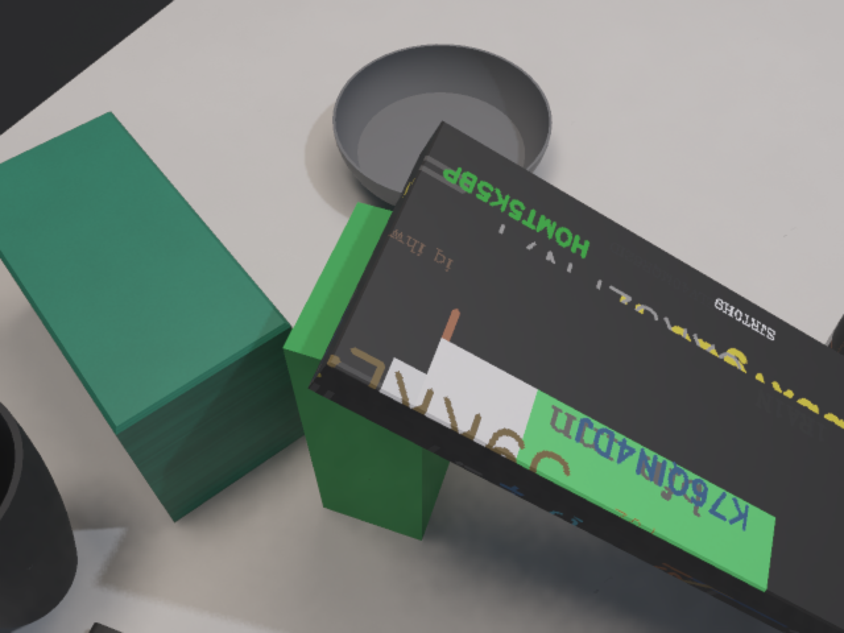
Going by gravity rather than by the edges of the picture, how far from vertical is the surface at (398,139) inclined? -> 90 degrees
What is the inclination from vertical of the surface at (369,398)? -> 0 degrees
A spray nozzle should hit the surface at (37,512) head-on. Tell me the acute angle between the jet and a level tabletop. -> 4 degrees
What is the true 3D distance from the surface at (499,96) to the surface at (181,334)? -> 18 cm
